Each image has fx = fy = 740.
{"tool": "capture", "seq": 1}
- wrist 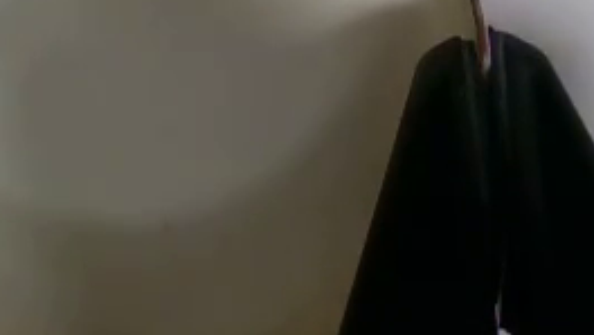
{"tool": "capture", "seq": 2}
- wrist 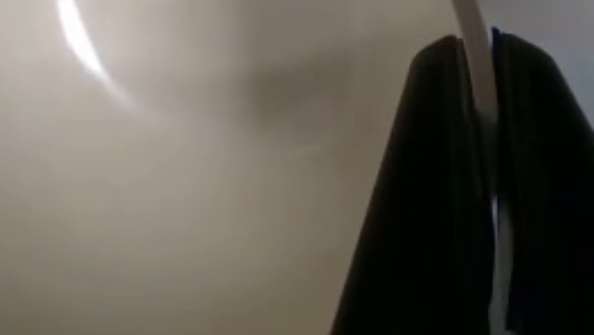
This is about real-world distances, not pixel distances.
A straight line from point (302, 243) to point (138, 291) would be 4.2 cm long.
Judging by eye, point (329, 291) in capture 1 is 16.9 cm from the camera.
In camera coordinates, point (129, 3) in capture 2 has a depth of 18.2 cm.
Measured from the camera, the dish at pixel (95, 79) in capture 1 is 18.3 cm away.
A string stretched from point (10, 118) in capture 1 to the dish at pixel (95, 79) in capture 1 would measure 2.2 cm.
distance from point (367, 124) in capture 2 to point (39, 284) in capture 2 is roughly 8.6 cm
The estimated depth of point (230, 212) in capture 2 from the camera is 18.5 cm.
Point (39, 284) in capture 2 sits 18.8 cm from the camera.
